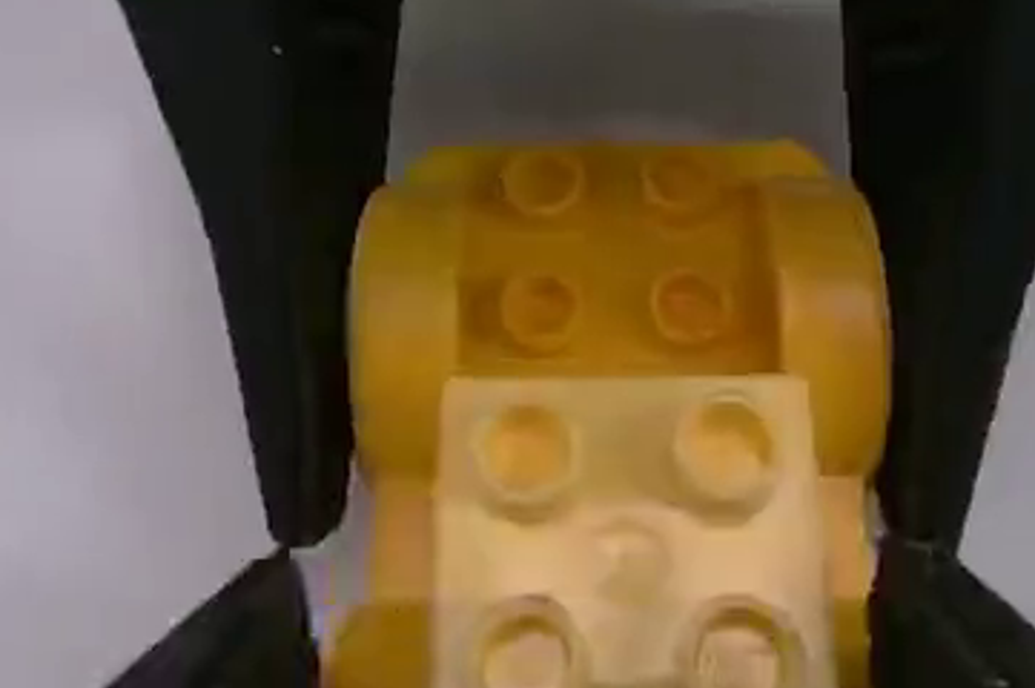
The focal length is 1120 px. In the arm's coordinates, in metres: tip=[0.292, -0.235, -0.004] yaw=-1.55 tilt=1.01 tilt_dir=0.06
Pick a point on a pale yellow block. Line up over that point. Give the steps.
Pale yellow block: at (629, 491)
Where the gripper would land: (595, 609)
Gap right in the image ≈ 0.004 m
Gap up in the image ≈ 0.009 m
Image right, in the arm's axes = (cos(yaw), sin(yaw)) = (cos(-1.55), sin(-1.55)) = (0.021, -1.000)
Image up, in the arm's axes = (-sin(yaw), cos(yaw)) = (1.000, 0.021)
Move = gap right * image right + gap up * image up = 0.004 * (0.021, -1.000) + 0.009 * (1.000, 0.021) = (0.009, -0.004) m
Target = tip + move = (0.292, -0.235) + (0.009, -0.004) = (0.301, -0.239) m
Distance to move = sqrt(0.009^2 + (-0.004)^2) = 0.010 m
Already lined up (within 0.02 m)? 0.010 < 0.02, so yes
